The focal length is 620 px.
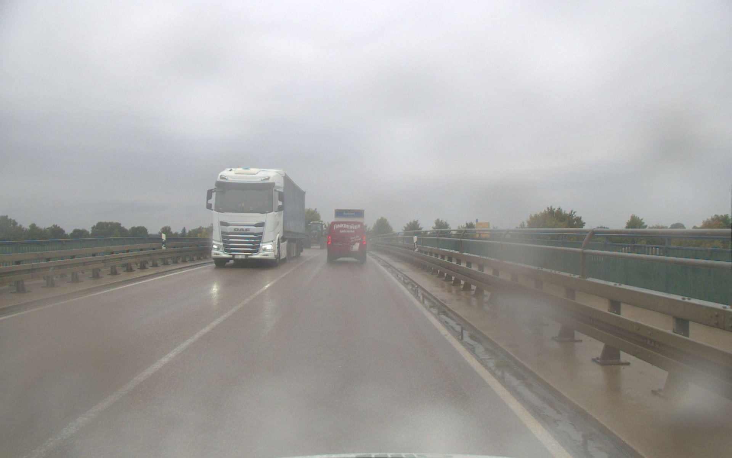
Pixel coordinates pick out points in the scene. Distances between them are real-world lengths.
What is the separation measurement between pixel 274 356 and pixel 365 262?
20680mm

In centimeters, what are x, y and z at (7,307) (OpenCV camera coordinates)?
(-649, 139, 1094)

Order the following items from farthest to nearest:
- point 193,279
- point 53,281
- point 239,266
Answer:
1. point 239,266
2. point 193,279
3. point 53,281

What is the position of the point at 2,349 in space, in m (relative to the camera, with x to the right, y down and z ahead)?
(-4.46, 1.42, 7.44)

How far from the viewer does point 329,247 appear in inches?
1090

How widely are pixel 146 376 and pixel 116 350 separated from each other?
1567 mm

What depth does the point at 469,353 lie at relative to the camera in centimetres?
748

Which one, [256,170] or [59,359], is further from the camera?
[256,170]

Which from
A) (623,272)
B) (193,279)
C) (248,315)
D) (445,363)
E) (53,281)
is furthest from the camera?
(193,279)

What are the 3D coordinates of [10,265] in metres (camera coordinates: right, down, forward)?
(-8.42, 0.89, 14.34)

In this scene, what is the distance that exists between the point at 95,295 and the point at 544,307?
393 inches

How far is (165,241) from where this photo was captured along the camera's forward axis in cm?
2301

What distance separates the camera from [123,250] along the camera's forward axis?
21.6 meters

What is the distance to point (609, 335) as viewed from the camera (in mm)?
6141

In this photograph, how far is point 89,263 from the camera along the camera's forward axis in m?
16.1

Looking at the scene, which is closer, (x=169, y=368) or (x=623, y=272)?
(x=169, y=368)

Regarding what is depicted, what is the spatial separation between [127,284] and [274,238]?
29.2 feet

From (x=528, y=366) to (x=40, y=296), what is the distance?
10280mm

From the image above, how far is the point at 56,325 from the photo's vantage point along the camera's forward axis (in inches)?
367

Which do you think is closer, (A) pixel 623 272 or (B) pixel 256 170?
(A) pixel 623 272

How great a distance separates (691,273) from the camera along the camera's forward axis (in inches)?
385

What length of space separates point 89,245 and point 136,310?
8.81m

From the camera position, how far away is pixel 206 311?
11030 millimetres
